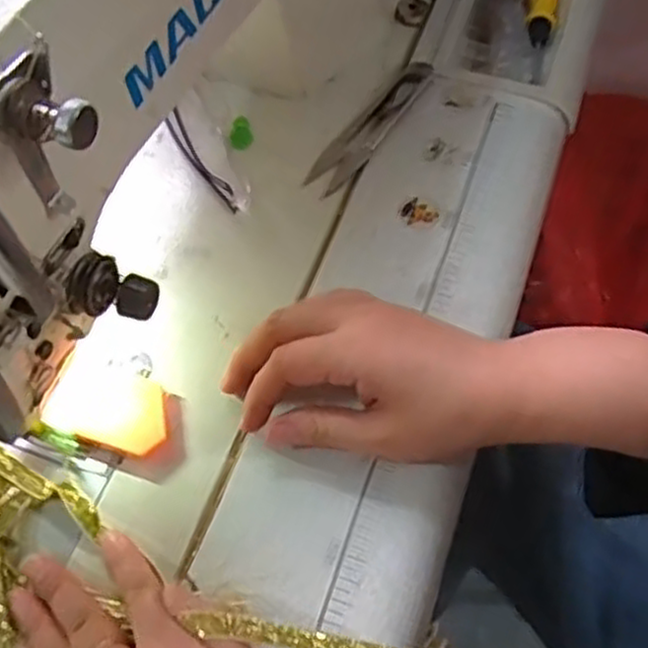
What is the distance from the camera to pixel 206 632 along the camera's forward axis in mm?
318

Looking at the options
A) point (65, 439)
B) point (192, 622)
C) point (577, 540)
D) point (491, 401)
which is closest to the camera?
point (192, 622)

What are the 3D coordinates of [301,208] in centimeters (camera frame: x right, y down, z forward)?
(-1.3, -6.9, 46.8)

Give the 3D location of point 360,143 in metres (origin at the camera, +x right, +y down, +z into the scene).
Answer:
(0.023, -0.113, 0.490)

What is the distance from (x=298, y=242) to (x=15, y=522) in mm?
212

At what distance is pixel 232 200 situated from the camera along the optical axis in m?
0.469

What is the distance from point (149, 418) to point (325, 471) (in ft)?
0.304

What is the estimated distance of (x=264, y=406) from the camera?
37.4 centimetres

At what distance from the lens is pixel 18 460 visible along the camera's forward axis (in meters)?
0.393

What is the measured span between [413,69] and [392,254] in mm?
140

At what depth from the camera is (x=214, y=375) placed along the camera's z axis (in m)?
0.418

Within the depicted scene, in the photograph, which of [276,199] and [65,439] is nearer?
[65,439]

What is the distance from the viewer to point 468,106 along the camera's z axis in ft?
1.661

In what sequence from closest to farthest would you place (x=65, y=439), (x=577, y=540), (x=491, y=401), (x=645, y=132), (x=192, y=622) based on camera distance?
1. (x=192, y=622)
2. (x=491, y=401)
3. (x=65, y=439)
4. (x=577, y=540)
5. (x=645, y=132)

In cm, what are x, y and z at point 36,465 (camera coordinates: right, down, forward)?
(-14.4, 7.1, 39.5)

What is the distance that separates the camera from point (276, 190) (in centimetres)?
47.3

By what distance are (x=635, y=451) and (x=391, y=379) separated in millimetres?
118

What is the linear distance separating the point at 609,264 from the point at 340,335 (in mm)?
678

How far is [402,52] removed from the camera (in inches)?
20.69

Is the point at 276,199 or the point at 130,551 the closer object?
the point at 130,551

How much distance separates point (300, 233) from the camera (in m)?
0.462

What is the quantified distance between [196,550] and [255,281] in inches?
6.09

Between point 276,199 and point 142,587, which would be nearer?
point 142,587
